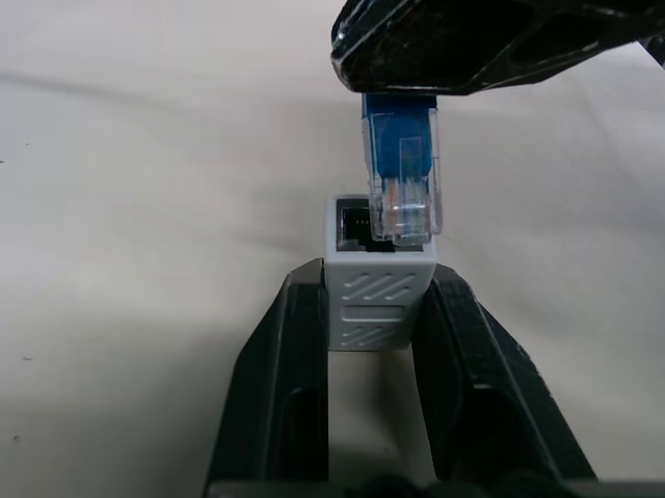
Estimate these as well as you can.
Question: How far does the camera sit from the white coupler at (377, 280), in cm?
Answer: approximately 7.9 cm

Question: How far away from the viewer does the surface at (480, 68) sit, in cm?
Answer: approximately 6.9 cm

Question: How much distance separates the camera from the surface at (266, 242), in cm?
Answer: approximately 12.2 cm

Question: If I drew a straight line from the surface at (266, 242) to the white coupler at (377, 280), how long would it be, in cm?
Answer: approximately 5.2 cm

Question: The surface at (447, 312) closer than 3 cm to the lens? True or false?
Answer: false

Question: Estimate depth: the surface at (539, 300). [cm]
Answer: approximately 11.3 cm

